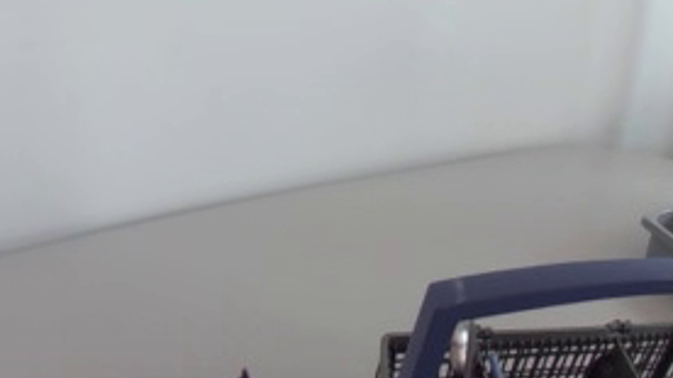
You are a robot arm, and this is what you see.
Estimate depth: pixel column 345, row 137. Give it in centimeters. No need to be exact. Looks like 73 cm.
Estimate depth: pixel column 593, row 352. Give it in centimeters. No need to be exact. Looks like 33 cm.
Estimate depth: pixel column 45, row 167. Give it in centimeters. No need to be exact. Looks like 57 cm.
Estimate depth: pixel column 25, row 228. Give it in centimeters. No need to be exact. Looks like 58 cm.
Estimate depth: pixel column 566, row 6. Give it in centimeters. No need to be exact. Looks like 80 cm.
